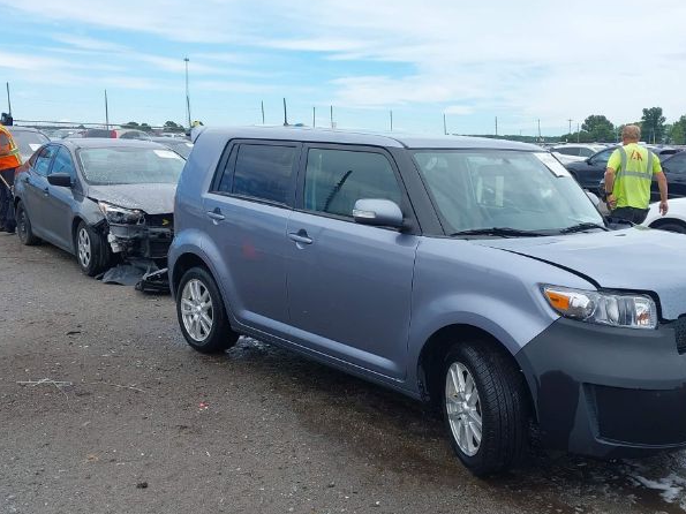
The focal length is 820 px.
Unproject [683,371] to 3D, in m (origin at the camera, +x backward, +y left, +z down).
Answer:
(-3.72, -1.58, 0.53)

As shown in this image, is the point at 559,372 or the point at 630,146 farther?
the point at 630,146

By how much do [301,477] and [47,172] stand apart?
8.06m

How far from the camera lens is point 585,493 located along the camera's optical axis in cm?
409

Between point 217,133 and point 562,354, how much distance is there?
11.9 feet

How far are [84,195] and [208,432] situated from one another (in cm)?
571

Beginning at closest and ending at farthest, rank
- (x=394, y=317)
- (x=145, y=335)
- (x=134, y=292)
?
1. (x=394, y=317)
2. (x=145, y=335)
3. (x=134, y=292)

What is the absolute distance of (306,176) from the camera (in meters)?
5.51

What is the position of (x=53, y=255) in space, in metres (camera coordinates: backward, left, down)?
(-11.55, 3.97, -0.02)

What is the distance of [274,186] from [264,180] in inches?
6.0

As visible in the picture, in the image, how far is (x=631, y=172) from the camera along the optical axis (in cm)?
936

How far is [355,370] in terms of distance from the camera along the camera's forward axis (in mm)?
4969

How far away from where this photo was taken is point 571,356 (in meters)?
3.74

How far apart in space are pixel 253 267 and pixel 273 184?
593mm

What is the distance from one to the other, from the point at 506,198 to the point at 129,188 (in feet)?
20.3

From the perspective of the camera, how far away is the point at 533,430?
4.03 meters

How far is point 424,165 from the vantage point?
16.0 ft

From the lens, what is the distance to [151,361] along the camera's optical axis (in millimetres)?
6509

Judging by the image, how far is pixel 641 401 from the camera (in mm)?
3669

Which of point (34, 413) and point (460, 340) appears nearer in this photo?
point (460, 340)

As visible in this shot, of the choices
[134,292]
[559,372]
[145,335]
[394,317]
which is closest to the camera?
[559,372]

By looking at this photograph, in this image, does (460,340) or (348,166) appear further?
(348,166)

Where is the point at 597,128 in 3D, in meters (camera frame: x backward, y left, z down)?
(-43.00, -13.45, -6.79)
